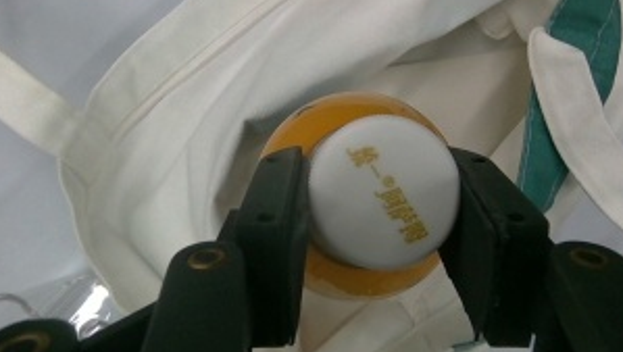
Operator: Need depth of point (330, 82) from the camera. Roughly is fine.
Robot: 8 in
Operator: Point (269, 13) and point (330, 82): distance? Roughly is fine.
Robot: 3 in
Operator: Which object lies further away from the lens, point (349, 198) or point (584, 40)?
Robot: Point (584, 40)
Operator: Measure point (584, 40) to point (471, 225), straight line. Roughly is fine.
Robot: 7 in
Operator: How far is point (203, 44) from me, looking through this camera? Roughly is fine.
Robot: 10 in
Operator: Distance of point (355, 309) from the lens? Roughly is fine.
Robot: 10 in
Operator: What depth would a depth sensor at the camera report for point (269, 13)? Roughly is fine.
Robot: 10 in
